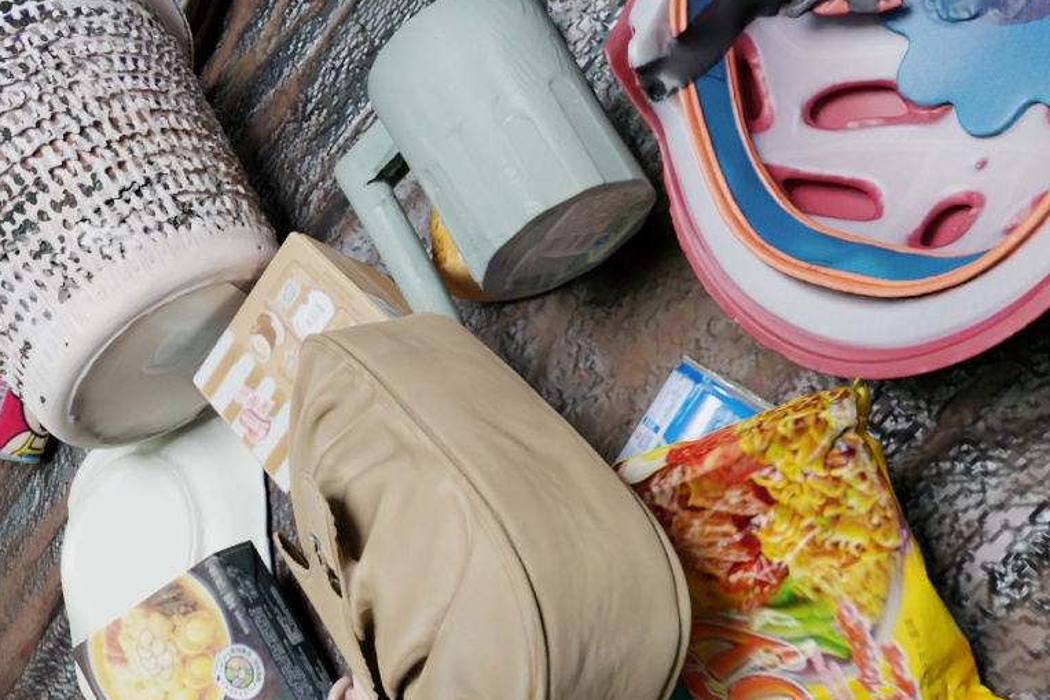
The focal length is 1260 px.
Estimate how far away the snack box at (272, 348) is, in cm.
61.9
